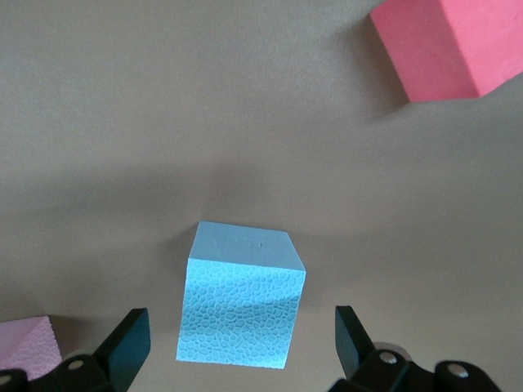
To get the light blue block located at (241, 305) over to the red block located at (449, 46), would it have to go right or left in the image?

right

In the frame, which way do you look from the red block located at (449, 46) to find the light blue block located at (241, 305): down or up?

down

